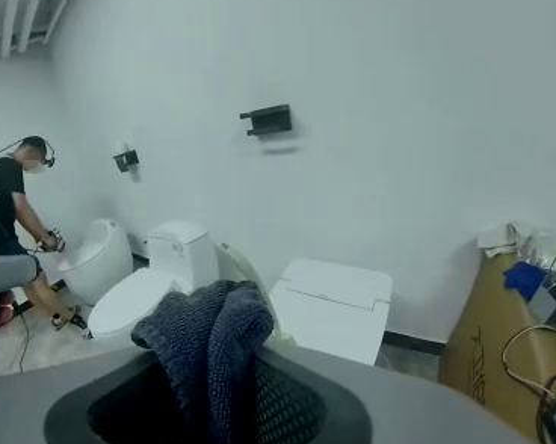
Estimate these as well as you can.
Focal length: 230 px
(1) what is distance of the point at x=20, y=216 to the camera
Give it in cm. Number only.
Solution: 80.8
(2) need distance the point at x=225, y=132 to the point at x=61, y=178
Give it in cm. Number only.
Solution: 201.9
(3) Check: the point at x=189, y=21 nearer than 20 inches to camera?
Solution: No.
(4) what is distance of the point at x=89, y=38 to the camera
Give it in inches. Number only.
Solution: 40.4
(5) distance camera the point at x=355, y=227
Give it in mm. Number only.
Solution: 943
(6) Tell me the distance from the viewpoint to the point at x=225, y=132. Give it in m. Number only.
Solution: 0.998
